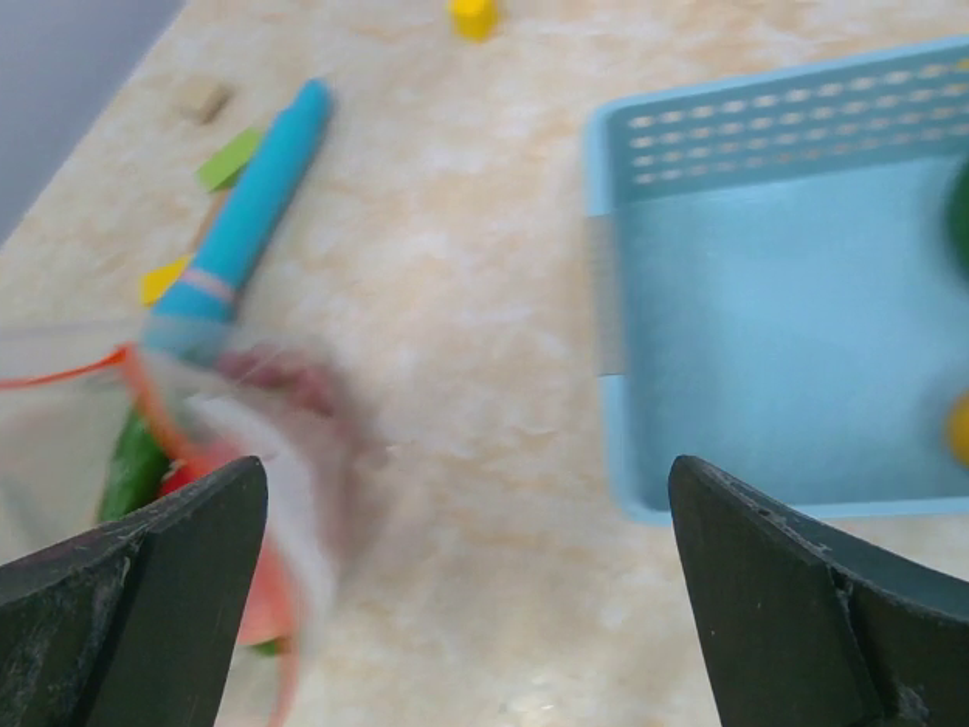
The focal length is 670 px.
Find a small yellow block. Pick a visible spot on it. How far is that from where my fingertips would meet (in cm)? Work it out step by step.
Where the fingertips would meet: pixel (467, 469), depth ≈ 14.9 cm
Small yellow block: pixel (163, 278), depth ≈ 46.5 cm
Forward = object depth - fingertip depth = 46.5 - 14.9 = 31.6 cm
Right of the fingertips ≈ -22.1 cm
Down from the fingertips ≈ -8.9 cm
Distance = √(forward² + right² + down²) = √(31.6² + (-22.1)² + (-8.9)²) = 39.6 cm
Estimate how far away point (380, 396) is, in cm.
41.0
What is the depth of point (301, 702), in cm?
36.6
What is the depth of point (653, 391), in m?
0.368
